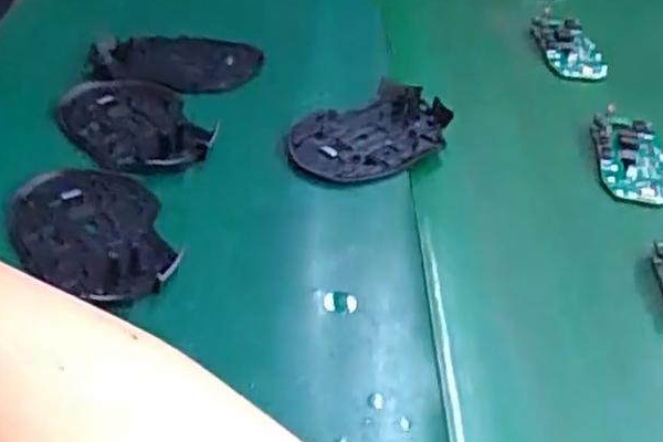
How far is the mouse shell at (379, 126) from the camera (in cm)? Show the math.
Edge pixels: (297, 169), (442, 102)
Real span ≈ 10.0 cm
Span in pixels = sqrt((442 - 297)^2 + (169 - 102)^2) = 160 px
Focal length ≈ 790 px
Distance from the camera = focal length * real span / span in pixels = 790 * 10.0 / 160 = 49.4 cm
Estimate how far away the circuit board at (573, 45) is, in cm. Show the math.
Edge pixels: (545, 9), (594, 82)
Real span ≈ 6.9 cm
Span in pixels = sqrt((594 - 545)^2 + (82 - 9)^2) = 88 px
Distance from the camera = focal length * real span / span in pixels = 790 * 6.9 / 88 = 61.9 cm
